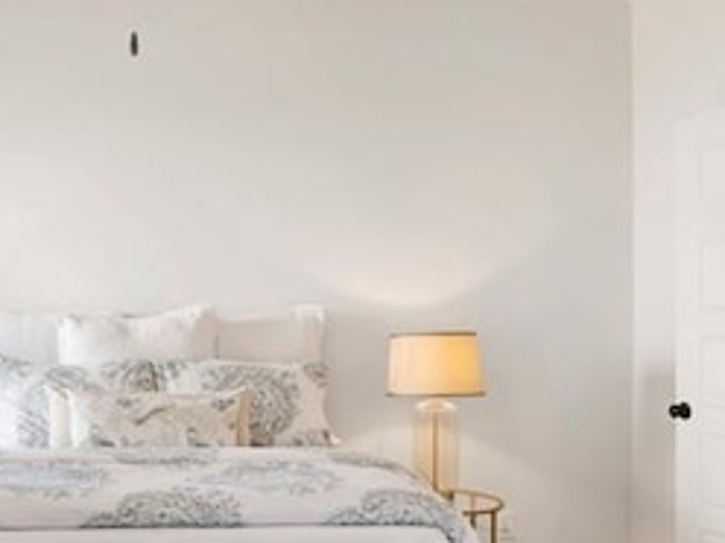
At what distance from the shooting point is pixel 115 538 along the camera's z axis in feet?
8.46

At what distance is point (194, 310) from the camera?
4391mm

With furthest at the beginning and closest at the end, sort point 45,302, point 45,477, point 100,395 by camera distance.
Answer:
point 45,302 > point 100,395 > point 45,477

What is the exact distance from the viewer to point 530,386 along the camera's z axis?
490 centimetres

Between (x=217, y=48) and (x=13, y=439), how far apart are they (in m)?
1.96

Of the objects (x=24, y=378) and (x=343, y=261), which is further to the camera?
(x=343, y=261)

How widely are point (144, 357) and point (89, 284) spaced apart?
1.77 feet

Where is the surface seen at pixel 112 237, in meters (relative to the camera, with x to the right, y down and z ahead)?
(-1.09, -0.15, 4.57)

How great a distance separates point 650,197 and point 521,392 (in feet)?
3.27

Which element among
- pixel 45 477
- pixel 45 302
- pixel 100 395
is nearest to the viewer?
pixel 45 477

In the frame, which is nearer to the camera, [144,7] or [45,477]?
[45,477]

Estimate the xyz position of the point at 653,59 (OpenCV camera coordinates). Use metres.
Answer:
(1.19, -0.89, 4.90)

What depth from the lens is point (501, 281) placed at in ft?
16.1

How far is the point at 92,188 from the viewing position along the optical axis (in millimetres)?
4564

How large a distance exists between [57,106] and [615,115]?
97.0 inches

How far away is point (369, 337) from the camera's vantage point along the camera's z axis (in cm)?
477

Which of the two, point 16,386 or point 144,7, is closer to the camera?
point 16,386

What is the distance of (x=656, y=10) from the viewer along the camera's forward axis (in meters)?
4.86

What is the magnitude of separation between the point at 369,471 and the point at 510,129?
7.60 feet

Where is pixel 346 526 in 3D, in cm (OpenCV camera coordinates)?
(-5, 65, 274)

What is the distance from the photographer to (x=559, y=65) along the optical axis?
5.01m

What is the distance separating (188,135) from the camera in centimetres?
466

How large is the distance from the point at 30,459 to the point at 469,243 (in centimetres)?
244
